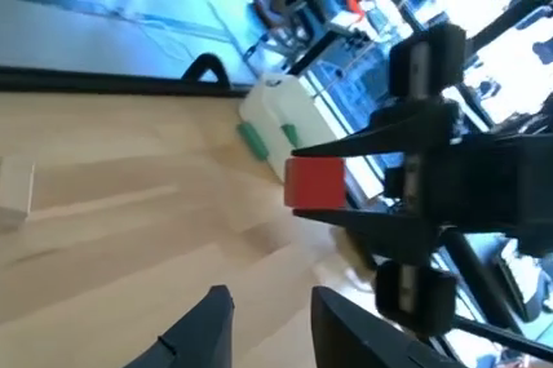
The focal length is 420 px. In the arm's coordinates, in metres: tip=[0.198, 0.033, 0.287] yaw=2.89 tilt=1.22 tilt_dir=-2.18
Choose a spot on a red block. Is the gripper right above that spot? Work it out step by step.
Red block: at (315, 174)
Where the gripper would land: below the picture
Offset right in the picture ≈ 0.072 m
Offset up in the picture ≈ 0.127 m
Picture right, in the arm's axes = (cos(yaw), sin(yaw)) = (cos(2.89), sin(2.89)) = (-0.969, 0.249)
Picture up, in the arm's axes = (-sin(yaw), cos(yaw)) = (-0.249, -0.969)
Move = offset right * picture right + offset up * picture up = 0.072 * (-0.969, 0.249) + 0.127 * (-0.249, -0.969) = (-0.101, -0.105) m
Target = tip + move = (0.198, 0.033) + (-0.101, -0.105) = (0.097, -0.072) m
Length of the move = sqrt((-0.101)^2 + (-0.105)^2) = 0.146 m
Lined up (within 0.02 m)? 0.146 >= 0.02, so no
